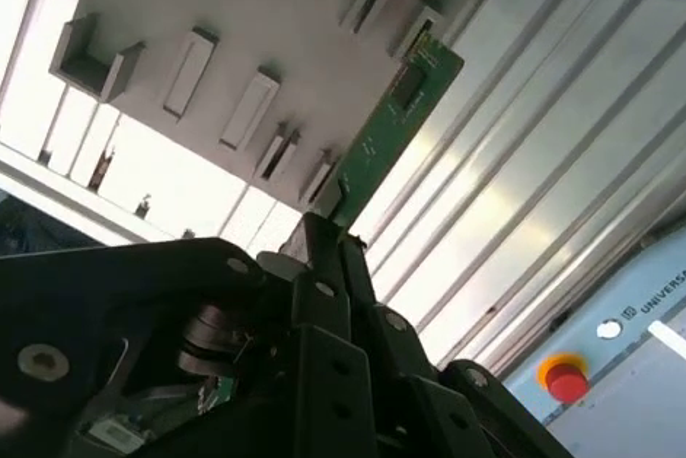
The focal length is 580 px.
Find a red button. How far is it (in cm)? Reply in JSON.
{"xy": [568, 384], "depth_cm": 43.1}
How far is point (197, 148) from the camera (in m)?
0.404
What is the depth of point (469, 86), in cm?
37.8
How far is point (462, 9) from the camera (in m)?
0.354
